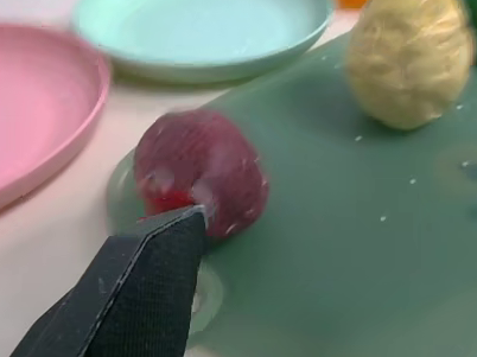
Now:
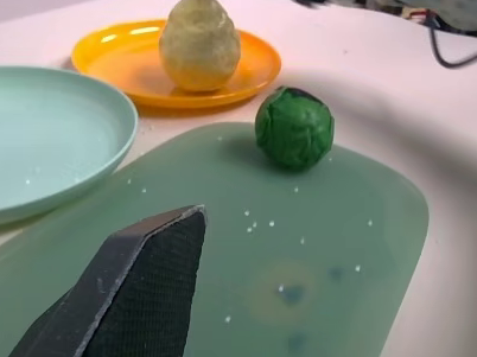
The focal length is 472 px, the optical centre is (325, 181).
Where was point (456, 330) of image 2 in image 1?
out of view
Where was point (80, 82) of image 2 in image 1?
out of view
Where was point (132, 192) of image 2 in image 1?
[326, 67]
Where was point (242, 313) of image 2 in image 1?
[426, 179]
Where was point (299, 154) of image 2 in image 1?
out of view
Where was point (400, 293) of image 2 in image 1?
out of view
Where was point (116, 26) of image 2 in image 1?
out of view
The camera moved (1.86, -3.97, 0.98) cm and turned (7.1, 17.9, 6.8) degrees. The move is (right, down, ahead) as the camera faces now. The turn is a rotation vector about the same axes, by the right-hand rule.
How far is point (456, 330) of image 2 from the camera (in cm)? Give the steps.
In image 1: out of view, so can't triangulate
Estimated depth ≈ 25.5 cm
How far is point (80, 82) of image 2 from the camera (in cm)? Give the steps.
In image 1: out of view, so can't triangulate
Estimated depth ≈ 37.9 cm
